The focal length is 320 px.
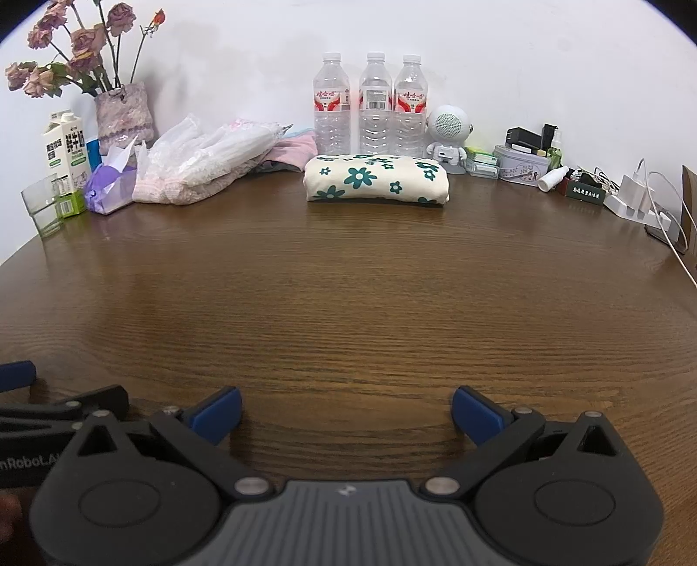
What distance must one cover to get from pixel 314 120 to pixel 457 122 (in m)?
0.27

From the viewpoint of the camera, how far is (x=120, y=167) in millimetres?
417

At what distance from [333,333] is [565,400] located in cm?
15.1

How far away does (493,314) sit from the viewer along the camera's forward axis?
22.1cm

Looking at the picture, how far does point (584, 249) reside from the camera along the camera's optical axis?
0.33m

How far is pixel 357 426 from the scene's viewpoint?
0.15 metres

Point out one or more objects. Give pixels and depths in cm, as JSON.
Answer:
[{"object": "folded floral garment", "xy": [376, 178], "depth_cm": 36.1}]

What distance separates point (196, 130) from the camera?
1.641 ft

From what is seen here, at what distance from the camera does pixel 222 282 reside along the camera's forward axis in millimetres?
248

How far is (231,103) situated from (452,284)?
61.1 centimetres

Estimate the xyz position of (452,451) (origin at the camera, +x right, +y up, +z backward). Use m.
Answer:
(0.048, -0.065, -0.139)

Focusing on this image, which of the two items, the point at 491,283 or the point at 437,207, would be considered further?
the point at 437,207

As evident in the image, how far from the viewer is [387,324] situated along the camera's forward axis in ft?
0.69

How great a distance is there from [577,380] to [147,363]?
277 mm

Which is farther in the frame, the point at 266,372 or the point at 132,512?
the point at 266,372

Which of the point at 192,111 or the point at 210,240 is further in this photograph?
the point at 192,111

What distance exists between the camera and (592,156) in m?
0.54

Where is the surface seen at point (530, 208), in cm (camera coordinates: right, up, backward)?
(27.2, 16.3, -42.4)
